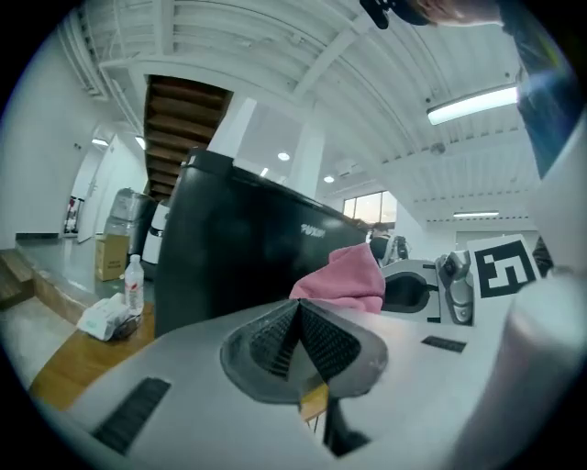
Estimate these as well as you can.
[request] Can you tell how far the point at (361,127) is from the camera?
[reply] 160.3 centimetres
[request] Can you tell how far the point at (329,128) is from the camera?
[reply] 152.5 centimetres
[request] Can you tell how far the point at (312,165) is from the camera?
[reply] 134.2 centimetres
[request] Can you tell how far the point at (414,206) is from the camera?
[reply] 307.4 centimetres
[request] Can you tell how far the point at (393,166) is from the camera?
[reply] 202.5 centimetres
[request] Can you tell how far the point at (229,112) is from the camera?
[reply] 112.8 centimetres
